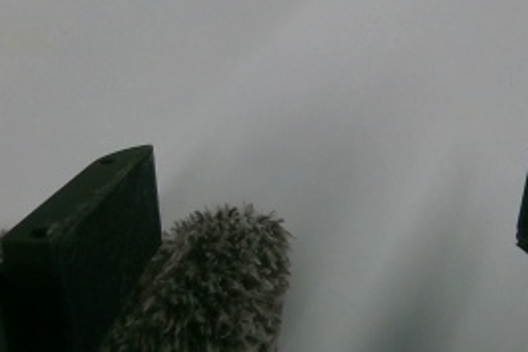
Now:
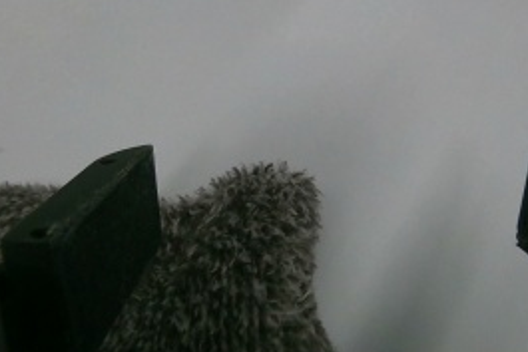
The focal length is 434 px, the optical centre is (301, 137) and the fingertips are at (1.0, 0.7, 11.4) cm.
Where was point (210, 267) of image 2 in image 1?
[163, 326]
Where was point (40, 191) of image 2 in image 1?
out of view
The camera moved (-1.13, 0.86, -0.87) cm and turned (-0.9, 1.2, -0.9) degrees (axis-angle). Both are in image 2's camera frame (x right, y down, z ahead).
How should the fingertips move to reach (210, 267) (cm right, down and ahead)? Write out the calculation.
Match in image 1: (163, 326)
Lens distortion: small
Corrected for the turn = (163, 326) rotated by (0.9, -1.2, 0.9) degrees = (151, 317)
Shift in x = 151 − 210 = -59 px
Pixels from centre = 151 − 301 = -150 px
Depth = (focal length × move right − pixels from centre × move ahead) / shift = (434 × (-1.13) − (-150) × (-0.87)) / (-59) = (-490.42 − 130.5) / (-59) = -620.92 / (-59) = 10.5 cm
Right of the camera = (x − centre x) × depth / focal length = (210 − 301) × 10.5 / 434 = -2.2 cm
Down from the camera = (y − centre y) × depth / focal length = (267 − 137) × 10.5 / 434 = 3.1 cm
From the fingertips = (right, down, depth) − fingertips = (-2.2, 3.1, 10.5) − (1.0, 0.7, 11.4) = (-3.2, 2.4, -0.9) cm
Between the fingers? no
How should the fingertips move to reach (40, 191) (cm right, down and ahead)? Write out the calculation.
Match in image 1: out of view, so can't triangulate
Estimated depth ≈ 10.6 cm
Right of the camera = (x − centre x) × depth / focal length = (40 − 301) × 10.6 / 434 = -6.4 cm
Down from the camera = (y − centre y) × depth / focal length = (191 − 137) × 10.6 / 434 = 1.3 cm
From the fingertips = (right, down, depth) − fingertips = (-6.4, 1.3, 10.6) − (1.0, 0.7, 11.4) = (-7.4, 0.6, -0.8) cm
Between the fingers? no
